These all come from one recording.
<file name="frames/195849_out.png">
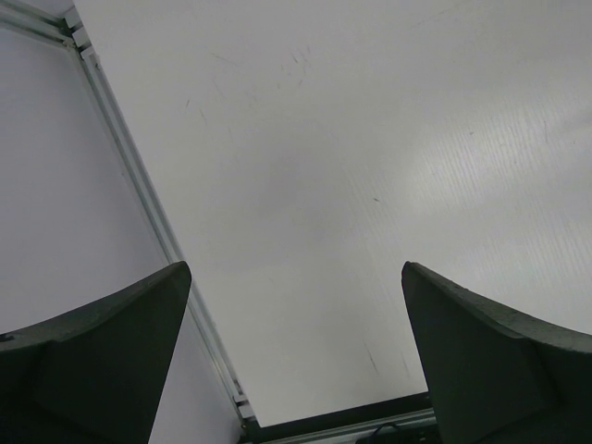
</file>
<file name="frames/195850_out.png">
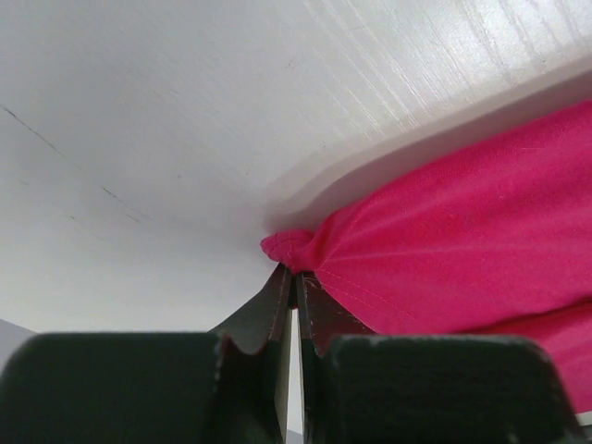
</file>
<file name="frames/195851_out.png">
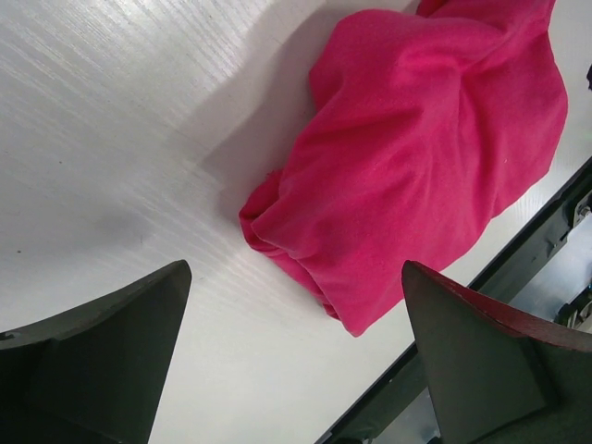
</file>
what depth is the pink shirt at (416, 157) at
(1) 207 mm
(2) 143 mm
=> 2
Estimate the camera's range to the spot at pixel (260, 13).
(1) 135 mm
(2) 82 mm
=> 1
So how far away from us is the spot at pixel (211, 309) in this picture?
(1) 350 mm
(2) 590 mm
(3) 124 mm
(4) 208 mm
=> 4
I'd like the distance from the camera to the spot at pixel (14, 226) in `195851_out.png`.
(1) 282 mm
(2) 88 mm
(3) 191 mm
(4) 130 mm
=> 4
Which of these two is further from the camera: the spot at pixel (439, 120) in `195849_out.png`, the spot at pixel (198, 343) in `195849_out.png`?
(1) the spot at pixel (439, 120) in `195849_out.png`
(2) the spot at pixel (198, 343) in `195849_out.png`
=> 2
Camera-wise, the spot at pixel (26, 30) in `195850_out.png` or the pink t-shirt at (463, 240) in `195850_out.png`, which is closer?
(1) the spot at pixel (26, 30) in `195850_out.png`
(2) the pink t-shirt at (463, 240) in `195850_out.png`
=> 1
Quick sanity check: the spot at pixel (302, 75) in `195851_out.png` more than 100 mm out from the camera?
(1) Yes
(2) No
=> 1
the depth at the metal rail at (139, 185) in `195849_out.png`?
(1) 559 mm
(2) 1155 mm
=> 1
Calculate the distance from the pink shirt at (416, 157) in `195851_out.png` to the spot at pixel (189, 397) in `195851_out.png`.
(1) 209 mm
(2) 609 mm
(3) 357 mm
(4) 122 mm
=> 1
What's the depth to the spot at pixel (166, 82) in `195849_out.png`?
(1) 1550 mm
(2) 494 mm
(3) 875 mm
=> 2
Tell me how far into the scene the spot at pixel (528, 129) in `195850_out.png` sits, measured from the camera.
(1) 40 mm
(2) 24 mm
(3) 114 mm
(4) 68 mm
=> 3
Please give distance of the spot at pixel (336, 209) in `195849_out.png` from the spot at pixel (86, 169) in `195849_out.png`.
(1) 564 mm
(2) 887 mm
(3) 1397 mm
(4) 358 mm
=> 4
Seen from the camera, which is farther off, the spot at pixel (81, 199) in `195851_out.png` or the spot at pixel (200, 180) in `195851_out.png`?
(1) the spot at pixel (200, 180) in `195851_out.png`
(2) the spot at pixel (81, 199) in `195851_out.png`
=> 1
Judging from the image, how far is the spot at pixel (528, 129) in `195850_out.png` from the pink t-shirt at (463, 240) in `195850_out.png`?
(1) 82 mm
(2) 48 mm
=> 2
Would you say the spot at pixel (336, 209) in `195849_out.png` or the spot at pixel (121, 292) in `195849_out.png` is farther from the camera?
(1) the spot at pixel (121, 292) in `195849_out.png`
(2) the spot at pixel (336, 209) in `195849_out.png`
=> 2
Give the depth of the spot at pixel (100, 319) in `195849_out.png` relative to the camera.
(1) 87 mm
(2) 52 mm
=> 1
